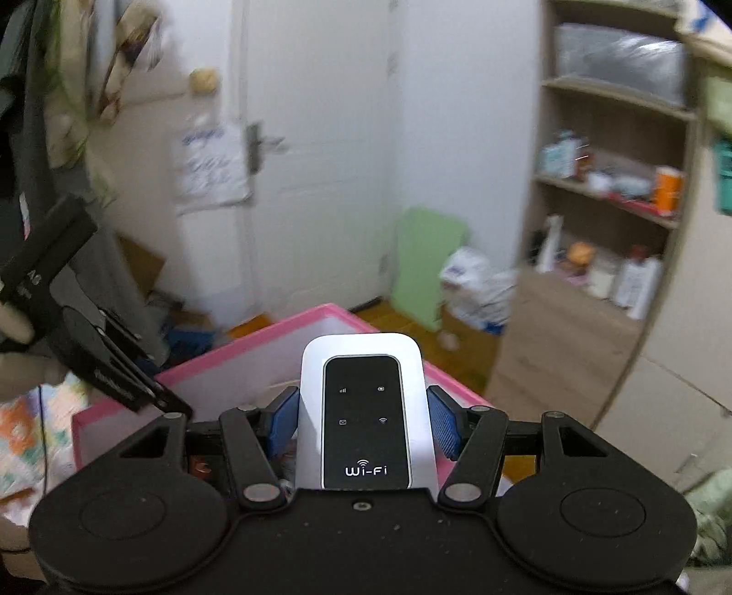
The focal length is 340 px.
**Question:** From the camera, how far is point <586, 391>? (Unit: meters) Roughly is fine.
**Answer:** 0.92 meters

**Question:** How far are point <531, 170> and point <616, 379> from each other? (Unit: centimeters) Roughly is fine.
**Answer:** 69 centimeters

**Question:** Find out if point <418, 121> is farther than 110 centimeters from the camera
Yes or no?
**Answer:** yes

